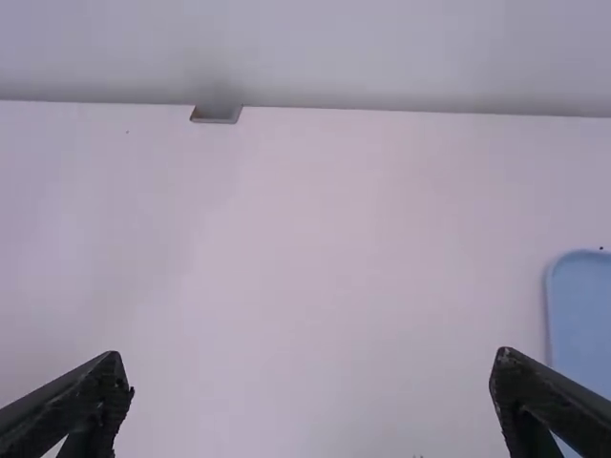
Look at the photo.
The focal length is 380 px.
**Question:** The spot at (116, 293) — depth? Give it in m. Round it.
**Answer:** About 0.36 meters from the camera.

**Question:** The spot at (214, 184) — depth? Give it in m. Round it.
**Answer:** About 0.42 meters from the camera.

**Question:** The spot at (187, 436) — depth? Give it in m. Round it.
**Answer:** About 0.29 meters from the camera.

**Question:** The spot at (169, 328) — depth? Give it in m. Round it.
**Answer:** About 0.34 meters from the camera.

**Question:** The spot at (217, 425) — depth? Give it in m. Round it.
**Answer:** About 0.29 meters from the camera.

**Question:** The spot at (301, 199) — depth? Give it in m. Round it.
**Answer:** About 0.39 meters from the camera.

